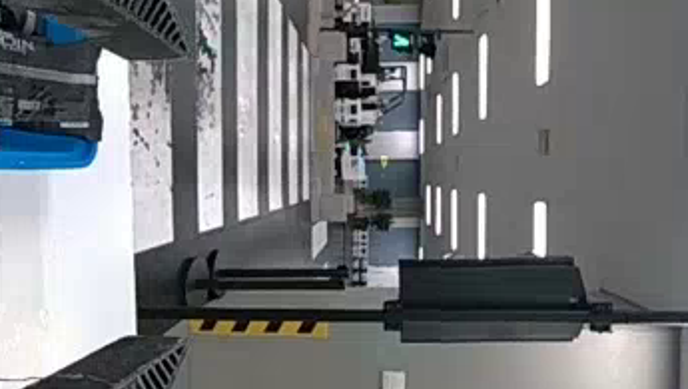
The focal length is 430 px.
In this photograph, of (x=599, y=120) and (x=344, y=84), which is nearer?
(x=599, y=120)

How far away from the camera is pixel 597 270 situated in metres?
3.108

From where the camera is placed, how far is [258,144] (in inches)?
151.10

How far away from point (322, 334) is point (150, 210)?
110.6cm

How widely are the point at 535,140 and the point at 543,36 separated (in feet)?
3.321

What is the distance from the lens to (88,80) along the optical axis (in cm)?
38.9

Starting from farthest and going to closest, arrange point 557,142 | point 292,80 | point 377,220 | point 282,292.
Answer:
1. point 377,220
2. point 292,80
3. point 557,142
4. point 282,292

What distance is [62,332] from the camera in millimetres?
463

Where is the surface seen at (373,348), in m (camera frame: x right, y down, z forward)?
(0.166, 0.847, 2.363)

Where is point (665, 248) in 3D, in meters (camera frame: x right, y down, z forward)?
(1.818, 0.306, 2.379)

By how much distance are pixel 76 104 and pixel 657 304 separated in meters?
2.987

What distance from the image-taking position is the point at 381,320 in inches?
63.47

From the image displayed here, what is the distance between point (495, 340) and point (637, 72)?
80.54 inches

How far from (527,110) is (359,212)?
9267 millimetres

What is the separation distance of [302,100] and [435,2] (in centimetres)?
649.9

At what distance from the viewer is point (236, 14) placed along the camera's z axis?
10.594 feet

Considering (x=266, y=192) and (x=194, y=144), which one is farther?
(x=266, y=192)

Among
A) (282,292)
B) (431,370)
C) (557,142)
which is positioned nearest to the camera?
(431,370)

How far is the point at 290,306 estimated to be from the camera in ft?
8.645

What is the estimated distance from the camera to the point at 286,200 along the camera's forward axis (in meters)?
4.929

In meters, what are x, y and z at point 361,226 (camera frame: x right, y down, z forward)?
(0.572, 1.008, 13.619)

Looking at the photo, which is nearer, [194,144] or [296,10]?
[194,144]

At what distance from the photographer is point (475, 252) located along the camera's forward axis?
263.24 inches
